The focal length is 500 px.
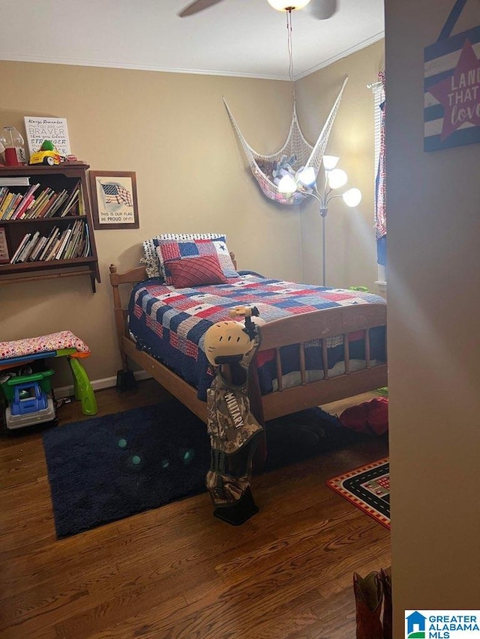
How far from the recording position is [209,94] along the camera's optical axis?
4.17 meters

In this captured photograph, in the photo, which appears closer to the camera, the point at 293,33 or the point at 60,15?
the point at 60,15

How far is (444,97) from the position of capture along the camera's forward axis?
79cm

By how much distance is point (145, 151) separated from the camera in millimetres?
3979

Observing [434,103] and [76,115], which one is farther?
[76,115]

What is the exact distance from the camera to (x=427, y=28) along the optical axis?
807 millimetres

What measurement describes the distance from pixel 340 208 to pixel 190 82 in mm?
1596

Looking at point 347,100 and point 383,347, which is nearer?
point 383,347

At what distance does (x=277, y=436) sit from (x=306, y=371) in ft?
1.79

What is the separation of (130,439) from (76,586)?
3.93ft

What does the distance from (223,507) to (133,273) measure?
2286 mm

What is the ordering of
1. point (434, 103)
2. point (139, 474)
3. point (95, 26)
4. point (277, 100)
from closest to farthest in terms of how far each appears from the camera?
point (434, 103) < point (139, 474) < point (95, 26) < point (277, 100)

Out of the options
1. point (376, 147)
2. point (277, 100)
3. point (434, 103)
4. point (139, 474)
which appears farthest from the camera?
point (277, 100)

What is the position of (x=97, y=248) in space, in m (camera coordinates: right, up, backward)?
(-1.12, 0.56, -3.92)

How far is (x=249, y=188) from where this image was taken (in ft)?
14.6

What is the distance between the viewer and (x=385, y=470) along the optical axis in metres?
2.47

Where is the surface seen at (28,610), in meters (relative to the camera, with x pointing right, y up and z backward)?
(-0.73, -1.00, -1.73)

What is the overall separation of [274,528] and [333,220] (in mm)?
2894

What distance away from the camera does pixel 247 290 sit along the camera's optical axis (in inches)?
137

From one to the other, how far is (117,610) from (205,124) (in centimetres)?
361

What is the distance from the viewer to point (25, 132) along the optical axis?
3545mm

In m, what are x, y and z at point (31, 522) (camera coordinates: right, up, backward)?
(-0.93, -0.91, -2.24)

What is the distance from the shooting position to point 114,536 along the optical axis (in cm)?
211
